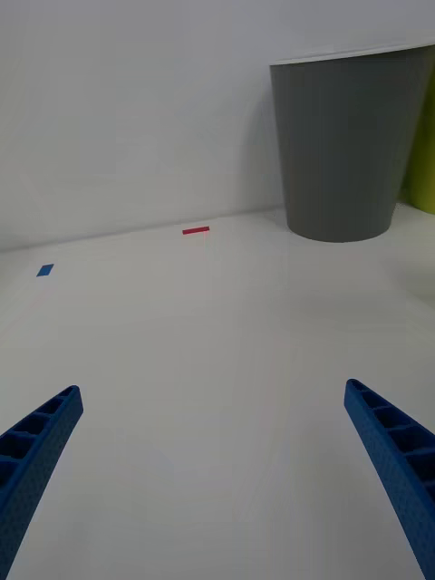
The distance from the camera to the gray bin seen at (348, 146) is 16.7 inches.
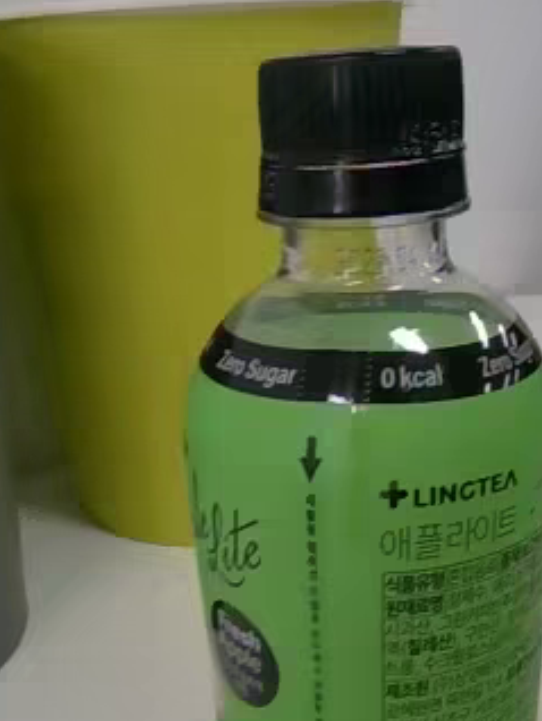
The distance from the camera to the light green bin seen at (187, 255) is 14.7 inches.
